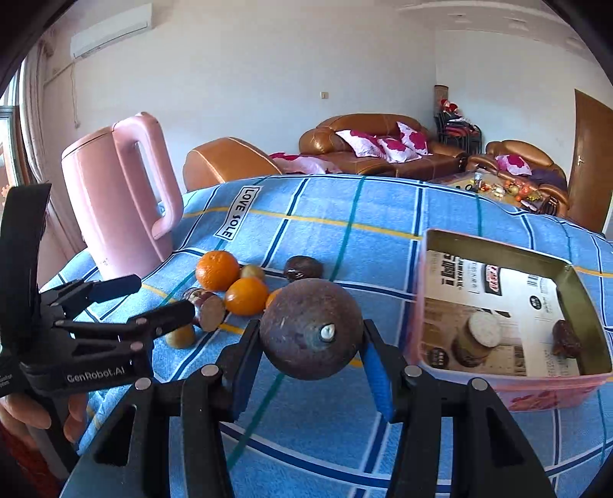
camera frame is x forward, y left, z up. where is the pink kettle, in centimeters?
(23.4, 23.9, 4.3)
